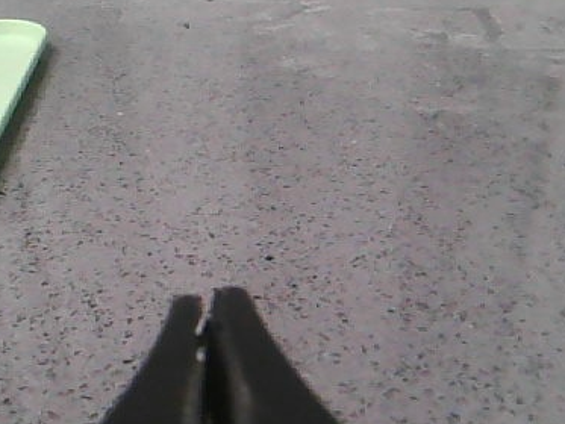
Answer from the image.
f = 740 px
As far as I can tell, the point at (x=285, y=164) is 35.1 cm from the camera.
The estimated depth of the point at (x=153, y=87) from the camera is 43.0 cm.
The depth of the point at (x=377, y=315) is 25.9 cm.
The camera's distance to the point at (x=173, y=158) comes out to 35.2 cm.
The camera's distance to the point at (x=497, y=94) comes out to 43.4 cm.
